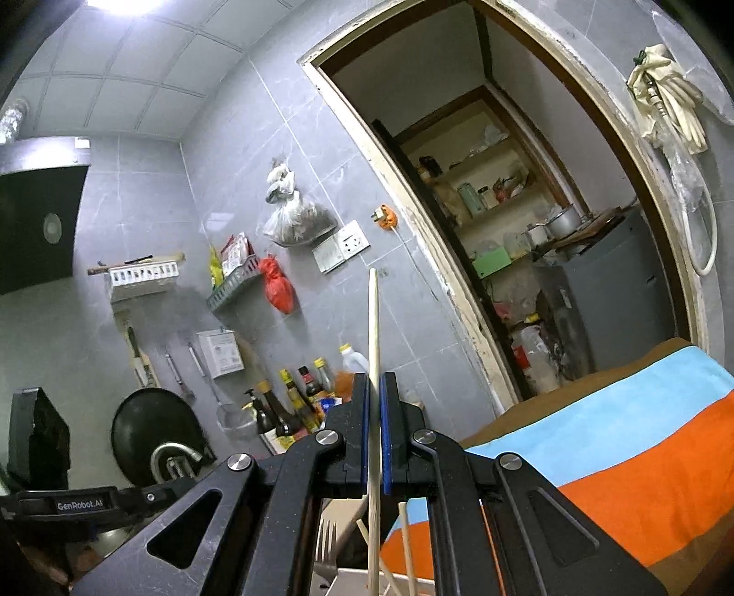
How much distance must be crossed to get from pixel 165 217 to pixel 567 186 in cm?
221.5

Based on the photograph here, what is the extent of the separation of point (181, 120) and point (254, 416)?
144.2cm

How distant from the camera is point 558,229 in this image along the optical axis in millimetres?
1120

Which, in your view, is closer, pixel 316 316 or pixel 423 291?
pixel 423 291

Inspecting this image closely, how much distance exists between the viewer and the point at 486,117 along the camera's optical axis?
1630 mm

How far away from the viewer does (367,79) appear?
4.289ft

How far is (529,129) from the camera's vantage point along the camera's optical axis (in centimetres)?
136.1

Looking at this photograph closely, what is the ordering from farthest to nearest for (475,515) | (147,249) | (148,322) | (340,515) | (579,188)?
(579,188)
(147,249)
(148,322)
(340,515)
(475,515)

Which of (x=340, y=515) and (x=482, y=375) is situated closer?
(x=340, y=515)

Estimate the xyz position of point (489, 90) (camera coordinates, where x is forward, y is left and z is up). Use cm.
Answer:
(143.0, -86.4, 157.5)

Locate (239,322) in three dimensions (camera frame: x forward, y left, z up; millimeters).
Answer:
(1033, 514, -52)

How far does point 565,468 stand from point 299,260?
85.2 centimetres

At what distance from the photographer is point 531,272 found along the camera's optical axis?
1713 millimetres

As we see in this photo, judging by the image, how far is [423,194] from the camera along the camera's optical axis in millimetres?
1477

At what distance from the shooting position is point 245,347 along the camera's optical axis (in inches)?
38.36

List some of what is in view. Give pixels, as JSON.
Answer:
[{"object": "pale chopstick", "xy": [375, 330]}, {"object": "white utensil basket", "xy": [349, 582]}, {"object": "fork", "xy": [325, 546]}]

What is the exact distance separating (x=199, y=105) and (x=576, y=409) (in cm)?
174.9

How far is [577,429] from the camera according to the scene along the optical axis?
0.958 feet
